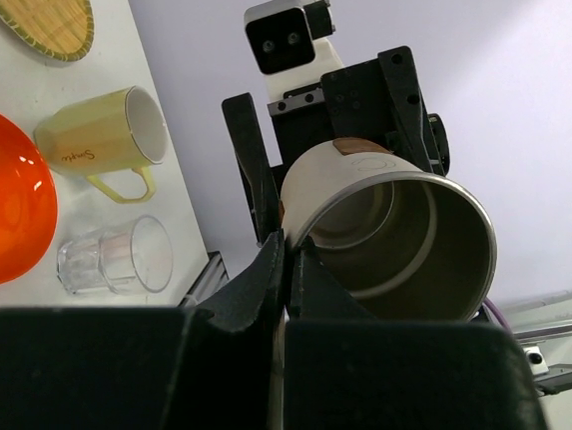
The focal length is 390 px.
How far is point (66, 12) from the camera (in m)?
0.470
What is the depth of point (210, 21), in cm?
70.8
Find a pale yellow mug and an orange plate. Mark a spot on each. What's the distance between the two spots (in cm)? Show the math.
Pale yellow mug: pixel (109, 132), depth ≈ 37.7 cm
Orange plate: pixel (23, 189), depth ≈ 36.0 cm
Difference in the image plane ≈ 9.1 cm
Depth difference = 37.7 − 36.0 = 1.7 cm
Straight-line distance = √(difference in the image plane² + depth difference²) = √(9.1² + 1.7²) = 9.3 cm
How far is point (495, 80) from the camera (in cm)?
72.9
